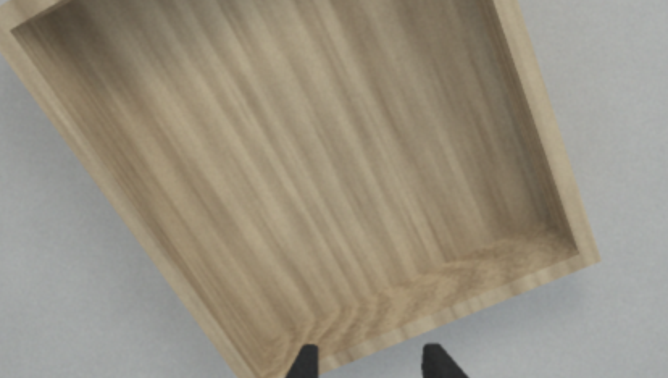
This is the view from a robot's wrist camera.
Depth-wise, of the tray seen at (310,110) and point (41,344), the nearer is the tray seen at (310,110).
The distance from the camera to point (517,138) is 10.3 inches.
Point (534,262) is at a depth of 10.0 inches.
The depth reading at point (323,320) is 11.3 inches.
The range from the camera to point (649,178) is 10.7 inches.
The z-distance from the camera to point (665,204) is 10.9 inches.
